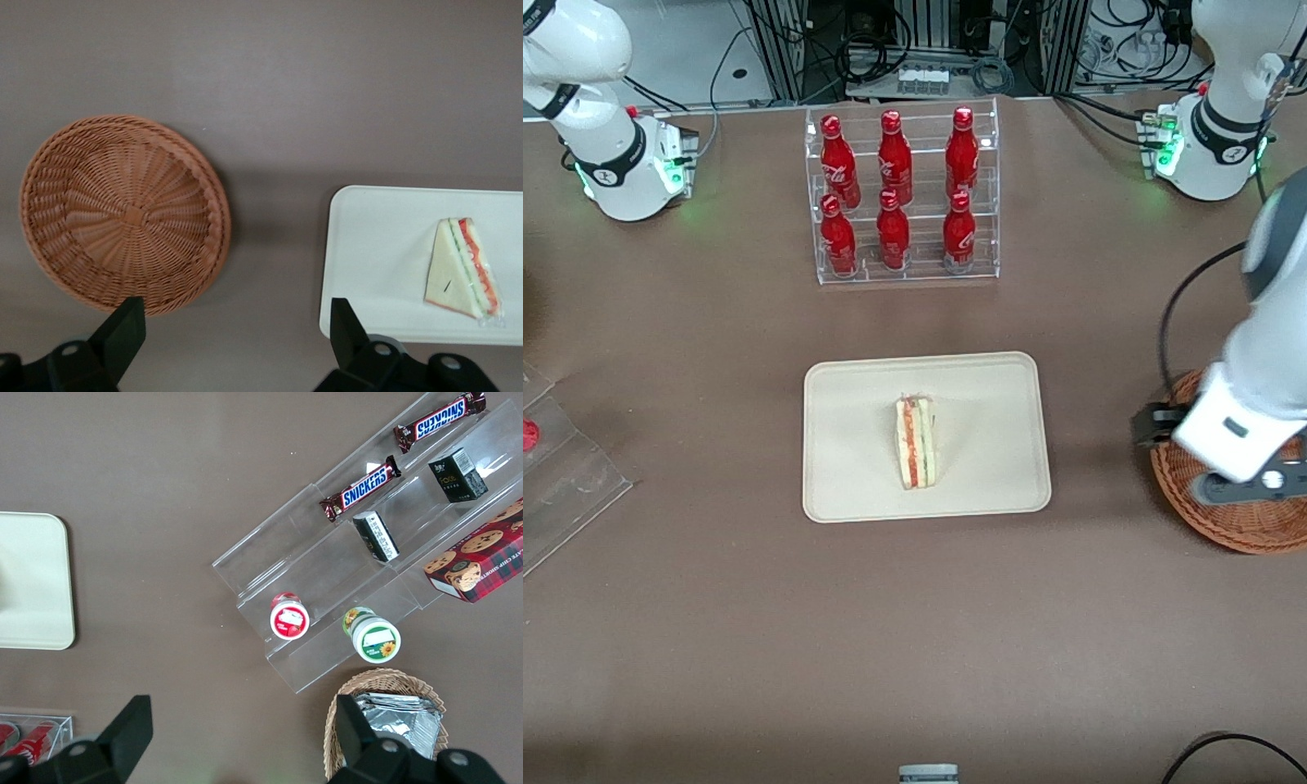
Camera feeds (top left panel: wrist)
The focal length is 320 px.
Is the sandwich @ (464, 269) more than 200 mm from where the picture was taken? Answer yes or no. yes
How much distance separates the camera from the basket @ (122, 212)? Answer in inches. 18.8
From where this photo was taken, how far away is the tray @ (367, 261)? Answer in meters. 0.505
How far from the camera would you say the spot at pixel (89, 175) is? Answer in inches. 18.2
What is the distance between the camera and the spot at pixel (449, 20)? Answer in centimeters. 42.4
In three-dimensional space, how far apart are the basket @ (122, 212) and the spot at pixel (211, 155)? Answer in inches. 6.3
